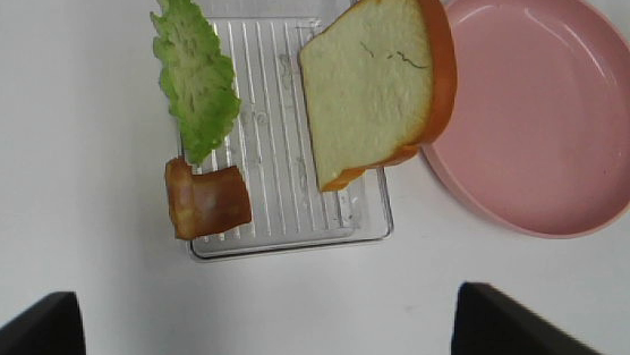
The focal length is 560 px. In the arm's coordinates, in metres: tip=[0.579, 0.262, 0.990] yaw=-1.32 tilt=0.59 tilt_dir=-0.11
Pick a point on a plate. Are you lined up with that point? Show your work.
Plate: pixel (533, 148)
Spot straight below the gripper: (165, 295)
Offset right in the picture ≈ 0.287 m
Offset up in the picture ≈ 0.120 m
Picture right, in the arm's axes = (cos(yaw), sin(yaw)) = (cos(-1.32), sin(-1.32)) = (0.248, -0.969)
Picture up, in the arm's axes = (-sin(yaw), cos(yaw)) = (0.969, 0.248)
Move = offset right × picture right + offset up × picture up = 0.287 × (0.248, -0.969) + 0.120 × (0.969, 0.248) = (0.187, -0.248) m
New position = tip + move = (0.579, 0.262) + (0.187, -0.248) = (0.766, 0.014) m
Length of the move = √(0.187² + (-0.248)²) = 0.311 m
Lined up (within 0.02 m)? 0.311 ≥ 0.02, so no
